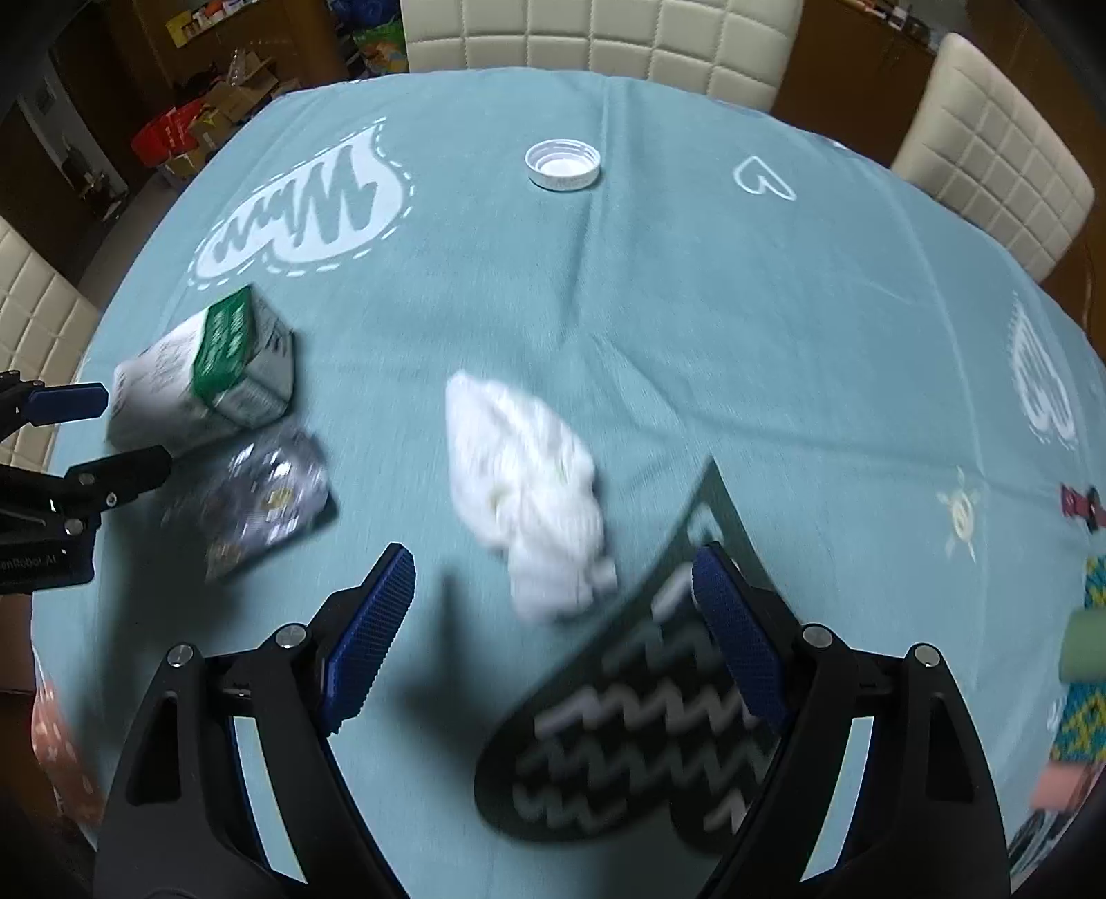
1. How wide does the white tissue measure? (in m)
0.044 meters
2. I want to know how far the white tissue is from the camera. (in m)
0.127 meters
